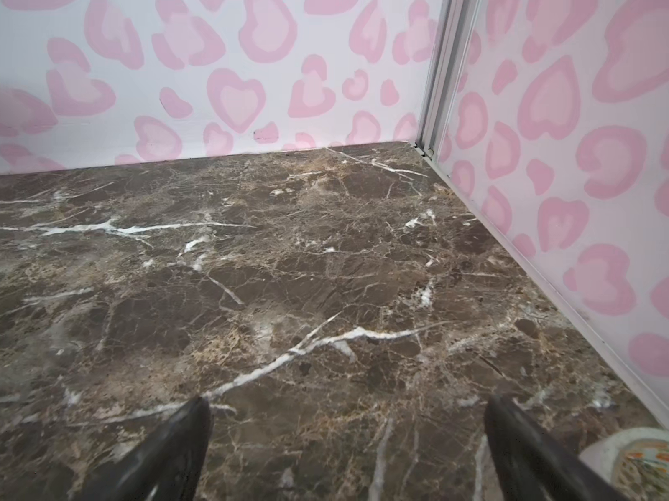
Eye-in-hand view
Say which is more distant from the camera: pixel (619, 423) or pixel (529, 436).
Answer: Pixel (619, 423) lies farther out.
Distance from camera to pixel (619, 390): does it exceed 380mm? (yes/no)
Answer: No
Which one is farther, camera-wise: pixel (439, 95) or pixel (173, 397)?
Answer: Probably pixel (439, 95).
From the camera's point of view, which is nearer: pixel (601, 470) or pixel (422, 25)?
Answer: Pixel (601, 470) is closer to the camera.
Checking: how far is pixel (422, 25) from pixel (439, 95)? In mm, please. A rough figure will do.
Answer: It comes to 89mm.
